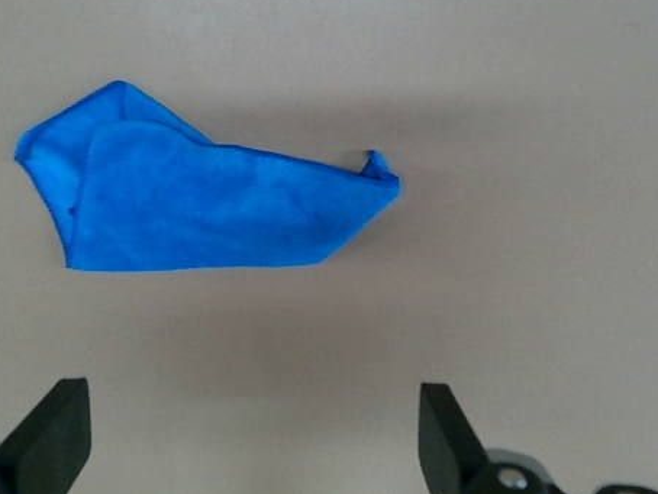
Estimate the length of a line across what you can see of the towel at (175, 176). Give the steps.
Physical span ≈ 29.8 cm
Endpoints: (29, 176), (394, 176)
Apparent span = 394 − 29 = 365 px
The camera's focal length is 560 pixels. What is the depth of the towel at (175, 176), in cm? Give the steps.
Depth = focal length × physical span / apparent span = 560 × 29.8 / 365 = 45.7 cm
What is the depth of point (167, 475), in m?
0.552
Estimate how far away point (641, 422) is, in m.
0.531
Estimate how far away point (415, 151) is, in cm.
45.9
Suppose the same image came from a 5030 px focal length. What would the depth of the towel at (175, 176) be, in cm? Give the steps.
Depth = focal length × physical span / apparent span = 5030 × 29.8 / 365 = 410.7 cm
